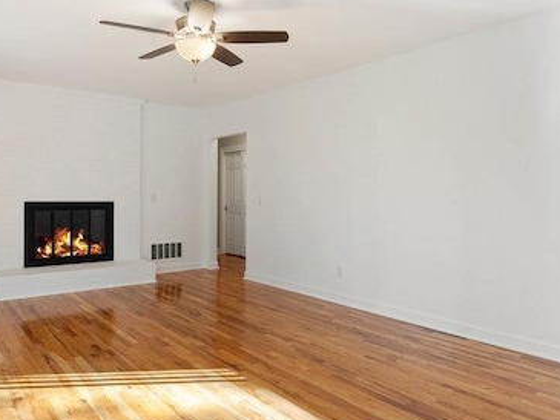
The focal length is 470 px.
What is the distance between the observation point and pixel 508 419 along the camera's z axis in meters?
2.78

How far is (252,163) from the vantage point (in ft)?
22.0

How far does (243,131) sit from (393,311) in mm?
3479

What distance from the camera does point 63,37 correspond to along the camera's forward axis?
400cm

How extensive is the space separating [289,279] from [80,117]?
11.8 ft

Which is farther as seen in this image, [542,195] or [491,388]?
[542,195]

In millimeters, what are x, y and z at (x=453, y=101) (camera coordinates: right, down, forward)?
(1558, -987, 4316)

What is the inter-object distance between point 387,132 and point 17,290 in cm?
455

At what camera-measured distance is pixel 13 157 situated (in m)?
5.72

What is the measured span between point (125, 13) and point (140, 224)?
4.05 meters

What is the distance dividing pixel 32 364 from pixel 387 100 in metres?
4.01

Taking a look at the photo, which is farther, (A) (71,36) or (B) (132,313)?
(B) (132,313)

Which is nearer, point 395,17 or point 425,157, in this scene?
point 395,17

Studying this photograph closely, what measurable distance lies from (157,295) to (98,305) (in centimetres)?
77

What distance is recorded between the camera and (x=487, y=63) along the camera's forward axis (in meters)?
4.06

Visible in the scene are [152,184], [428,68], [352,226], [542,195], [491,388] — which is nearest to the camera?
[491,388]

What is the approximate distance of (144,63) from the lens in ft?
16.0

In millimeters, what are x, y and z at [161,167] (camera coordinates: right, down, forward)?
(-1896, -679, 7307)

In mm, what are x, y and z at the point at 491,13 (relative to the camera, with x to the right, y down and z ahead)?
(1631, -1534, 3689)

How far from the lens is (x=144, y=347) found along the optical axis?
12.5 feet

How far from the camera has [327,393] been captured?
3.03m

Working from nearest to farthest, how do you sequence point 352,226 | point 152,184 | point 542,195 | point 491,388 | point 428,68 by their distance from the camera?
point 491,388 < point 542,195 < point 428,68 < point 352,226 < point 152,184

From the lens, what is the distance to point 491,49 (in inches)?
158
